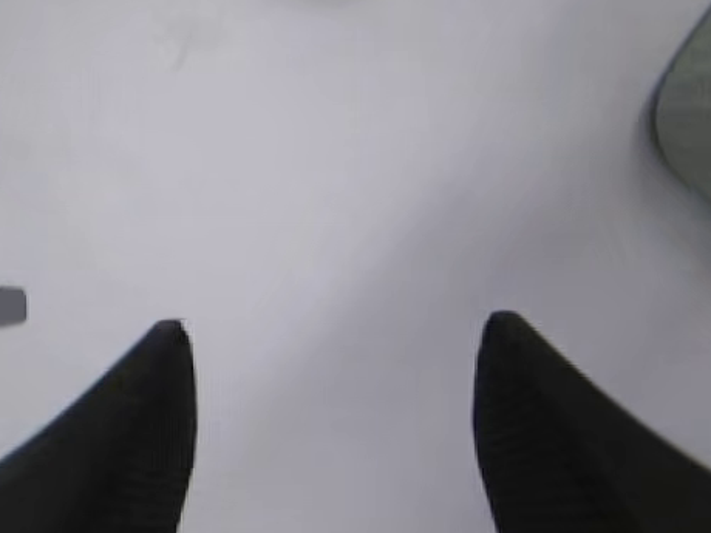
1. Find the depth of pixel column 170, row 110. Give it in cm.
30.3 cm
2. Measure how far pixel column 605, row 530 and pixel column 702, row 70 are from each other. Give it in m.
0.243 m
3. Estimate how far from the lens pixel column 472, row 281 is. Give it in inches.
12.6 in
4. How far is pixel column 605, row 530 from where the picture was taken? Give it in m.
0.074 m
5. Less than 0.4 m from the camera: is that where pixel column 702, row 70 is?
yes
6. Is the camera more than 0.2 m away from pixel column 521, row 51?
yes
